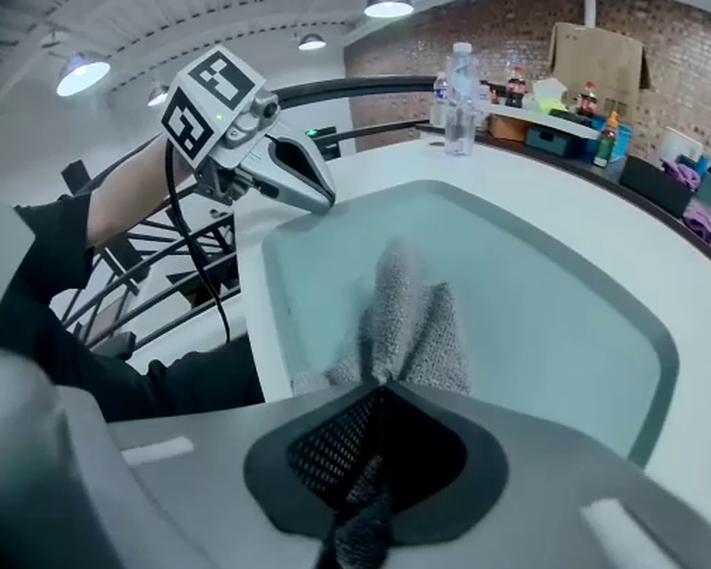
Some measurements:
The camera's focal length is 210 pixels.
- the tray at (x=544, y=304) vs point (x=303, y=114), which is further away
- point (x=303, y=114)
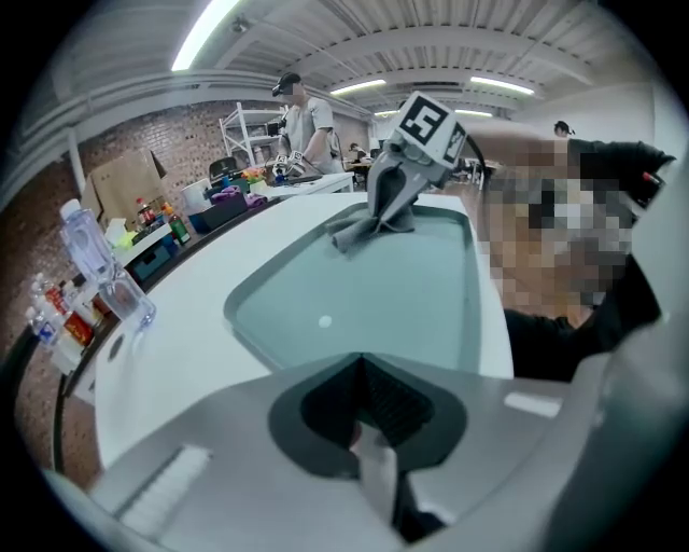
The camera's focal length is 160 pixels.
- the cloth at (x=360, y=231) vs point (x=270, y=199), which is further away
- point (x=270, y=199)
